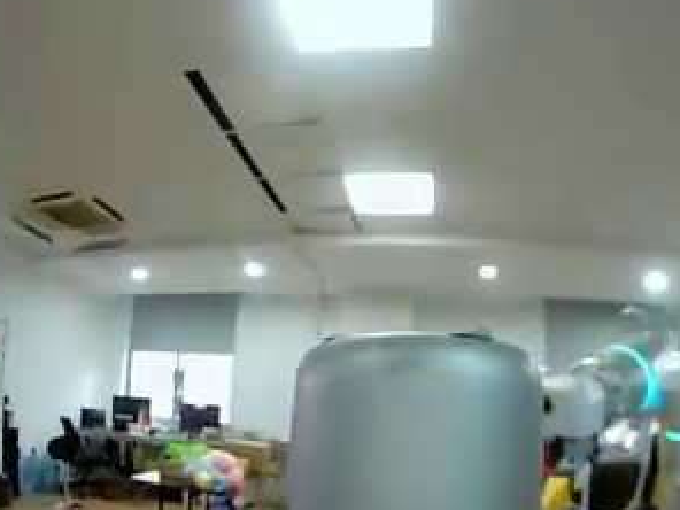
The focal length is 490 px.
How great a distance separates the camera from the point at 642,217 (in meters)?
3.289

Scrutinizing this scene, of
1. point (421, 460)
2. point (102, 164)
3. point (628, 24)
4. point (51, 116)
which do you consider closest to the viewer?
point (421, 460)

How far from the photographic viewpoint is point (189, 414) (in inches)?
196.15

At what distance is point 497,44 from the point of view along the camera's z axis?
6.565 feet

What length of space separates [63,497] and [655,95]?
5830 millimetres

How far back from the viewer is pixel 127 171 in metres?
3.216

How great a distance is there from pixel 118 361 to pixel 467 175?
15.157ft

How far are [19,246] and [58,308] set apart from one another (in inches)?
33.86

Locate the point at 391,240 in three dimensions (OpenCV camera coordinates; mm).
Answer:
(435, -129, 4140)

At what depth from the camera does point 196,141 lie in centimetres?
291.3

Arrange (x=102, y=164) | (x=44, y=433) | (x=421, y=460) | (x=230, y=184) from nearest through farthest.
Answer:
(x=421, y=460) < (x=102, y=164) < (x=230, y=184) < (x=44, y=433)

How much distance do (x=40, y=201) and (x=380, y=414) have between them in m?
4.305

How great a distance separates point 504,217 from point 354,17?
2297 millimetres

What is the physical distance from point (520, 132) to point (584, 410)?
2.445m

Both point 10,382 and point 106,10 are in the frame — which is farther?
point 10,382

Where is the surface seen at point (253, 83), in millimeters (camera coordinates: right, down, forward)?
(-462, -893, 2397)

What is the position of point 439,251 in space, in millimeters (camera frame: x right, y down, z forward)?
(872, -38, 4229)

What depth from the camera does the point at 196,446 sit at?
2.092 meters

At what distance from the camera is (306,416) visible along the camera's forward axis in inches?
3.47

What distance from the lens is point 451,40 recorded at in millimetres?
2020

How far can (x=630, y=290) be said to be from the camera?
4580 millimetres

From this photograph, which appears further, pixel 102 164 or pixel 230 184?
pixel 230 184

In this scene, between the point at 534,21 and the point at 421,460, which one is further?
the point at 534,21
